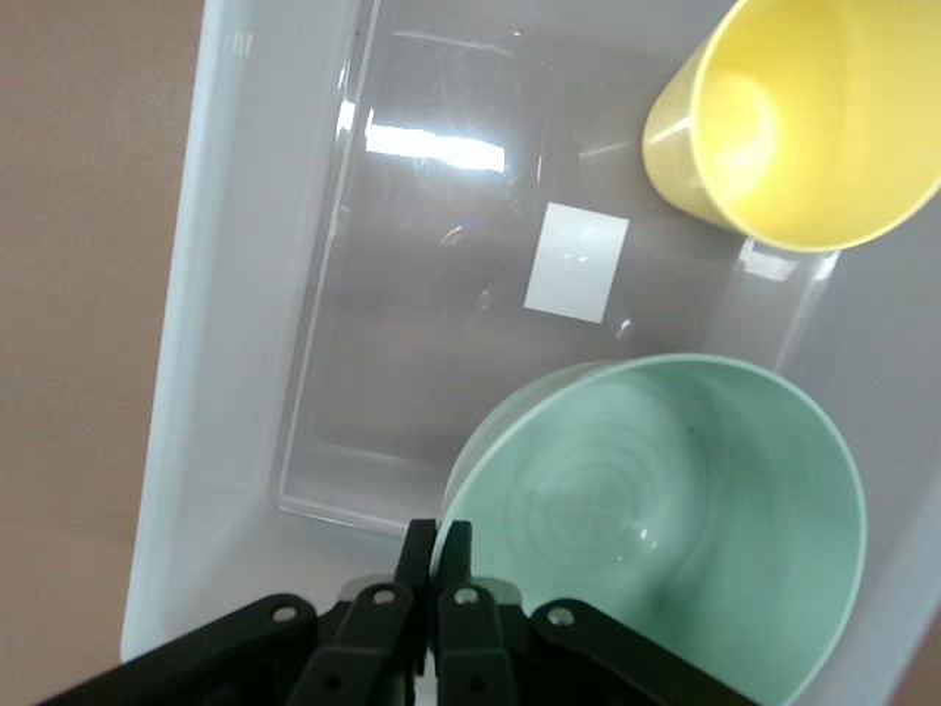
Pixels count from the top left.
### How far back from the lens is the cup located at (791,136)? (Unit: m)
0.22 m

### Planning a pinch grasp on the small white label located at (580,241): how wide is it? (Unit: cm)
4 cm

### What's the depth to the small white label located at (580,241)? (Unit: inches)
10 in

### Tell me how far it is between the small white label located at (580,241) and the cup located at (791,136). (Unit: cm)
9 cm

